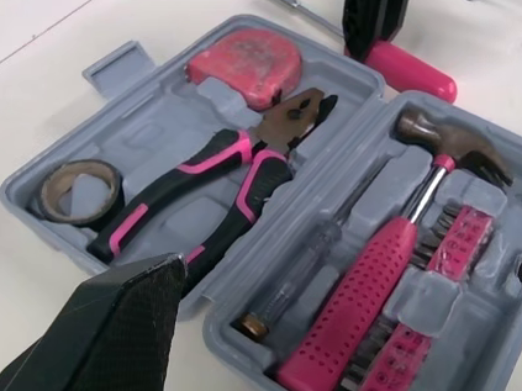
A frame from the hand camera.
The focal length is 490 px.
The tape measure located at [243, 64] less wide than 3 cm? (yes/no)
No

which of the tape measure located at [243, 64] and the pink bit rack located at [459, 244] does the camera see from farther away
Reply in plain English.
Looking at the tape measure located at [243, 64] and the pink bit rack located at [459, 244], the one further back is the tape measure.

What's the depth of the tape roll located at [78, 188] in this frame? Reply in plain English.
Along the camera's viewing axis, the tape roll located at [78, 188] is 24.7 cm out.

